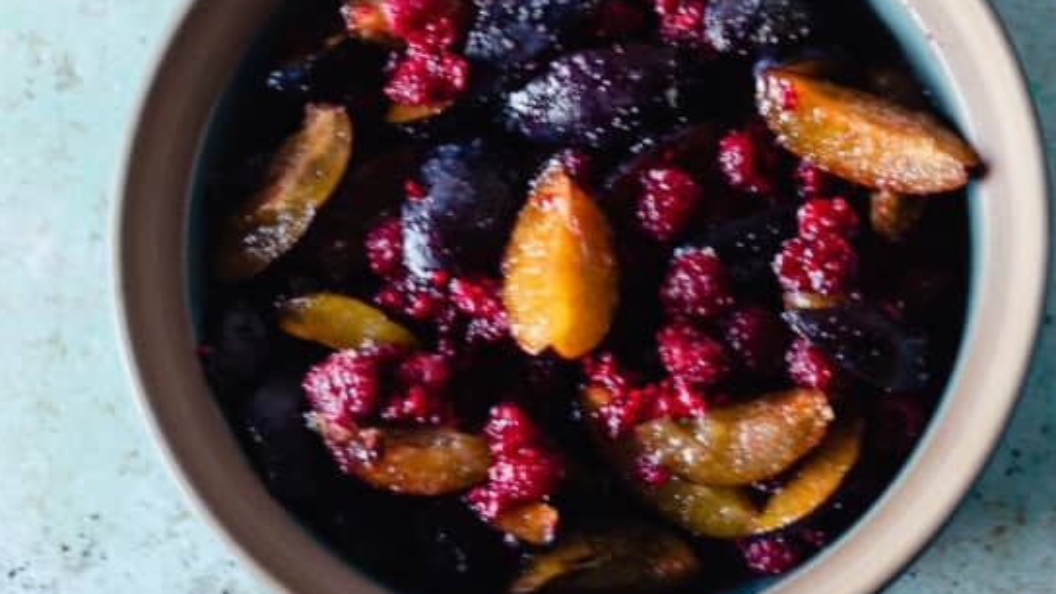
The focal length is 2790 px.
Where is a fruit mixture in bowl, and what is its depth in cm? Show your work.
Pixel: (587, 253)
Endpoints: (251, 455), (901, 63)
Size in the image = sqrt((901 - 251)^2 + (455 - 63)^2) = 759 px
True size: about 15.7 cm
Distance = focal length * true size / size in the image = 2790 * 15.7 / 759 = 57.7 cm
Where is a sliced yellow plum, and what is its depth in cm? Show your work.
Pixel: (744, 503)
Endpoints: (662, 517), (858, 457)
Size in the image = sqrt((858 - 662)^2 + (517 - 457)^2) = 205 px
True size: about 4.2 cm
Distance = focal length * true size / size in the image = 2790 * 4.2 / 205 = 57.2 cm
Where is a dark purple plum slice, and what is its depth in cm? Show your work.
Pixel: (864, 342)
Endpoints: (787, 311), (924, 371)
Size in the image = sqrt((924 - 787)^2 + (371 - 311)^2) = 150 px
True size: about 3.0 cm
Distance = focal length * true size / size in the image = 2790 * 3.0 / 150 = 55.8 cm
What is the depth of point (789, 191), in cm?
58.2
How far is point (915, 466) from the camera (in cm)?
57.0
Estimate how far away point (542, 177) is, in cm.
57.4
